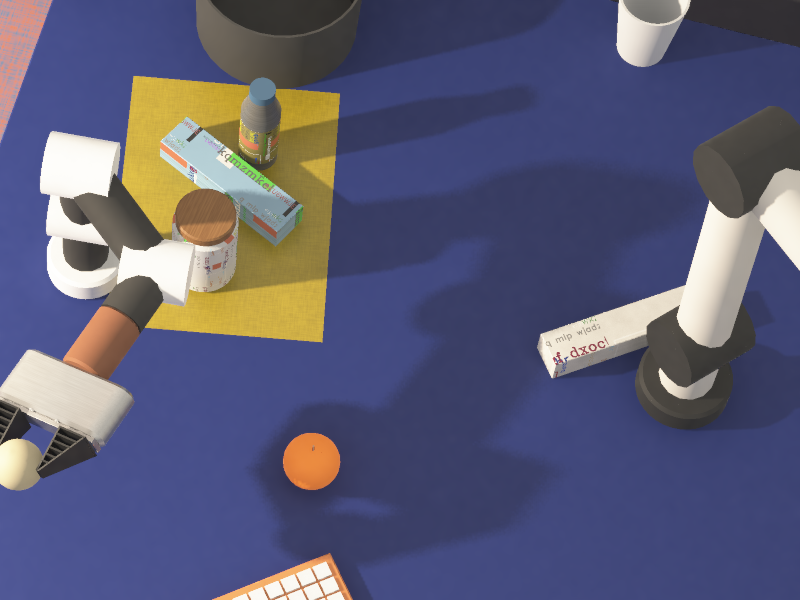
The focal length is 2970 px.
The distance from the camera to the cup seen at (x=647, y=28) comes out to 350cm.
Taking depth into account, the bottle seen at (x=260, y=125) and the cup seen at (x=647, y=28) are 48cm apart.
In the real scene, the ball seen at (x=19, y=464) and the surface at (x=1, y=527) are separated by 20cm, point to point.
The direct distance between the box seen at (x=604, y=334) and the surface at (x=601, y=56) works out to 40cm.
